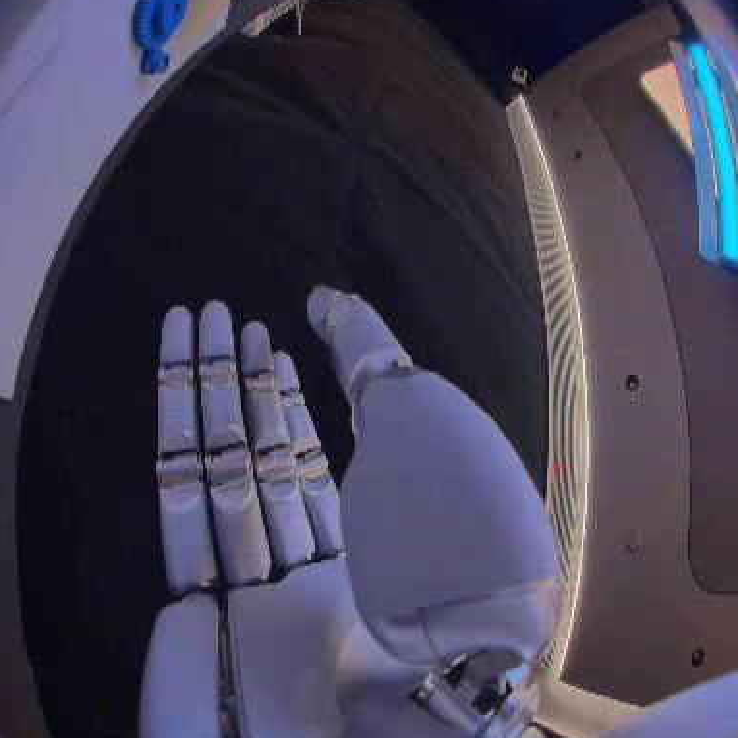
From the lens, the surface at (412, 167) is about 94 cm away.
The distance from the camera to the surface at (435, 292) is 89 cm.
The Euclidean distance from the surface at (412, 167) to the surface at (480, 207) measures 46 cm.
